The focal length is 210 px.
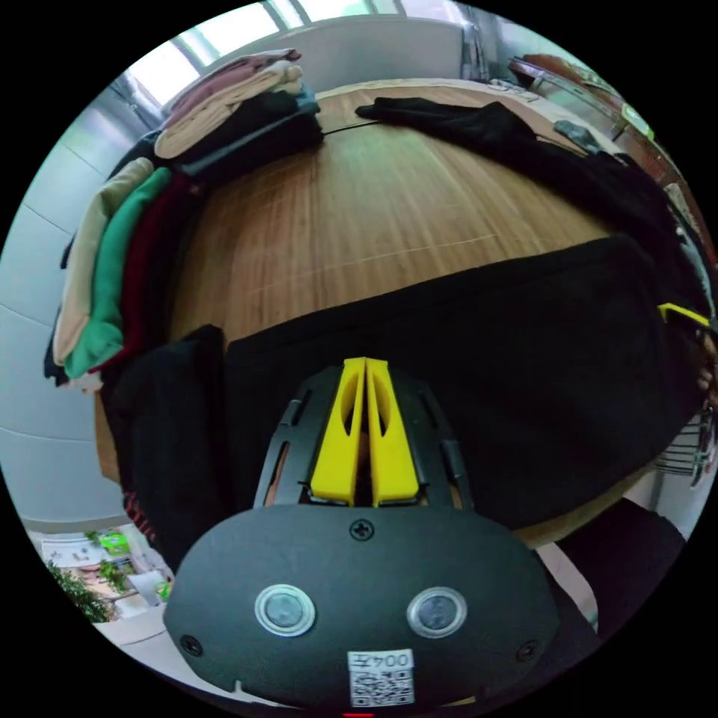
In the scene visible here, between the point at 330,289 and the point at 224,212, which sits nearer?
the point at 330,289

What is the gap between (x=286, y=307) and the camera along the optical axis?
205 mm

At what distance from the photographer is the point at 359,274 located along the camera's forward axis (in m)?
0.197

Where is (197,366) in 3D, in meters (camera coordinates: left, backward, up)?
(0.151, -0.155, -0.001)

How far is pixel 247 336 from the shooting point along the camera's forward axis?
20.8cm

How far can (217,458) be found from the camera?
14.3cm

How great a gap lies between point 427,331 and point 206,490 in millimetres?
229

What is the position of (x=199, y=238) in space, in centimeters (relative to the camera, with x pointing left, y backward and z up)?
(31.1, -28.0, 24.1)

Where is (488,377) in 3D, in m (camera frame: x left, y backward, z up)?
(-0.099, -0.149, -0.009)

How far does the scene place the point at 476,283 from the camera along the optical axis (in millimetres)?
166

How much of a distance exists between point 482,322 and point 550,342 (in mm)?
68

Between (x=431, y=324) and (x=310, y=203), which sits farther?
(x=310, y=203)

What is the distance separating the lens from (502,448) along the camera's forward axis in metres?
0.136

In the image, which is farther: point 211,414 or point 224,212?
point 224,212

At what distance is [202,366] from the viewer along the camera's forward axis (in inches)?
6.28

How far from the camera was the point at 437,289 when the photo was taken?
0.174m

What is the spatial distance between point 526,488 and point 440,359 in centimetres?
13.4

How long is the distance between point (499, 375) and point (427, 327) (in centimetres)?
7.1

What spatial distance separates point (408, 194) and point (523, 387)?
253mm

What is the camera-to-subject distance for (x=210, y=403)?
0.509ft

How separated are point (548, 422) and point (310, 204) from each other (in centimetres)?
36.6
